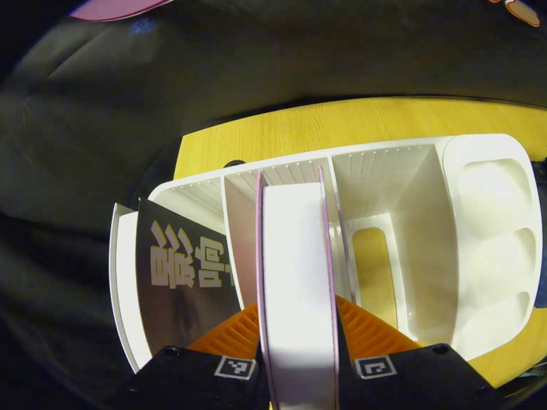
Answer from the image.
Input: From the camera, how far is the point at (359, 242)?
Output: 0.29 metres
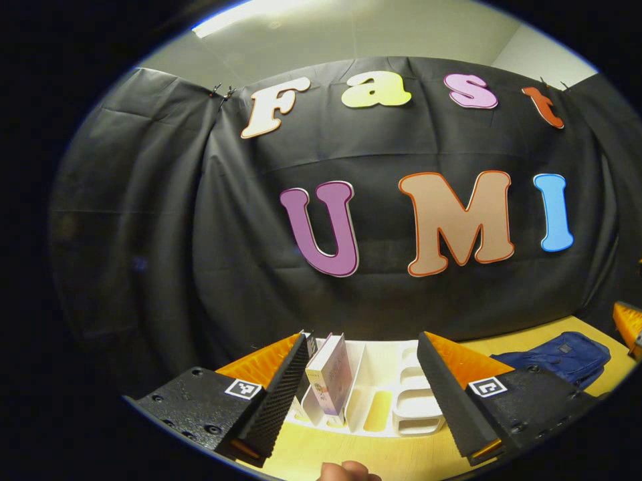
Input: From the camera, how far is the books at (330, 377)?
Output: 0.30 metres
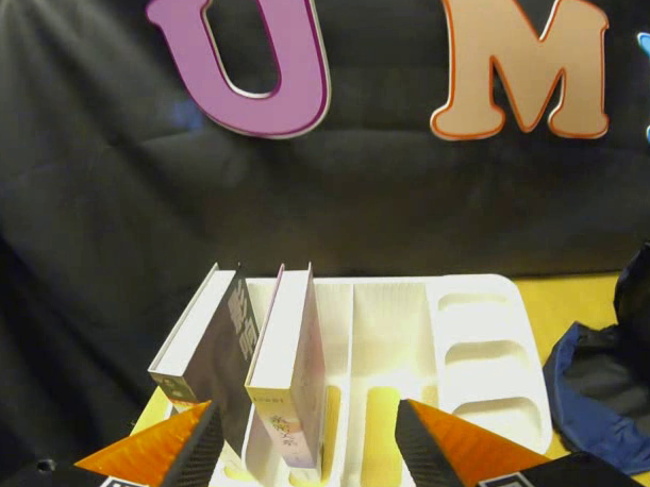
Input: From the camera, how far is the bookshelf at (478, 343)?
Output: 0.30 metres
